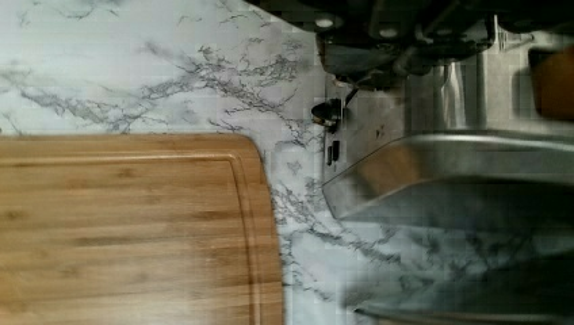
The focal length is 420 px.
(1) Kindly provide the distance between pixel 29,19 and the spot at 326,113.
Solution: 0.274 m.
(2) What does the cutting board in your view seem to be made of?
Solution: wood, possibly bamboo
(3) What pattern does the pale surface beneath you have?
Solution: grey marble-like veining
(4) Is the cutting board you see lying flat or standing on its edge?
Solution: lying flat
